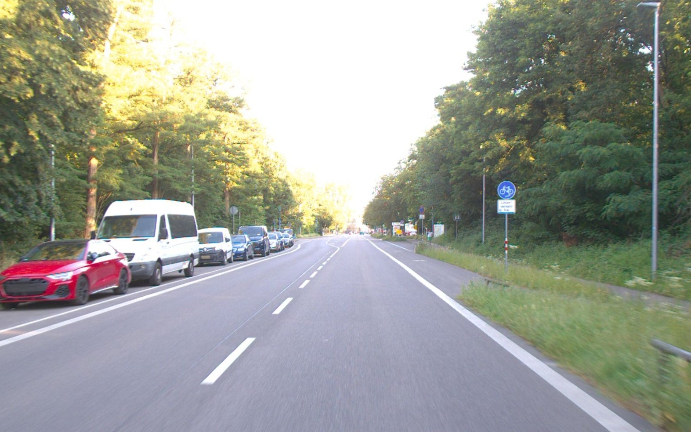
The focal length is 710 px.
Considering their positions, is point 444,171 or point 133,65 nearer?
point 133,65

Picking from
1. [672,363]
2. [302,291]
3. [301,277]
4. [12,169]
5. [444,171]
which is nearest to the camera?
[672,363]

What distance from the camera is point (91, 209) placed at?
39412mm

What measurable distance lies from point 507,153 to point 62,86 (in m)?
28.3

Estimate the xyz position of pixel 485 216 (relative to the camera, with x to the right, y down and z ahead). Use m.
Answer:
(10.32, -0.01, 51.84)

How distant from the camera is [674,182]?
27696 millimetres

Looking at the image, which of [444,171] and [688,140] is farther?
[444,171]

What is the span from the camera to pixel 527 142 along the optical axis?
4015cm

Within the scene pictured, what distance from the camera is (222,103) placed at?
2580 inches

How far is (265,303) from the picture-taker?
45.7 ft

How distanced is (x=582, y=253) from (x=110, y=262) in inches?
811

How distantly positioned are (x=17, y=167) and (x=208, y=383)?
2080 cm

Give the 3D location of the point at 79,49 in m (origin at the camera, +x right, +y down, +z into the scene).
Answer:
(-9.12, -5.42, 24.81)

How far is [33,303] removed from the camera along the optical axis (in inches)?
626

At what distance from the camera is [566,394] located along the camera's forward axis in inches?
256

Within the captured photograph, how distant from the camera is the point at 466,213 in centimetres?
6316

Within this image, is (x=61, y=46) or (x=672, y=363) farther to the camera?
(x=61, y=46)

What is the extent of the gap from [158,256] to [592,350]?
16134 millimetres

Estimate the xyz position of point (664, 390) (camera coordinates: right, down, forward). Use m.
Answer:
(2.54, 1.32, 5.53)

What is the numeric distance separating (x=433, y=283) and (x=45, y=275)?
10.0 metres

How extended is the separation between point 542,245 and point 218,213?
152 feet

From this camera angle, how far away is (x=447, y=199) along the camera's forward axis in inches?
2532

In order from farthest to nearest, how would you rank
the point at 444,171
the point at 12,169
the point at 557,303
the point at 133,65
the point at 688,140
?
the point at 444,171, the point at 133,65, the point at 688,140, the point at 12,169, the point at 557,303
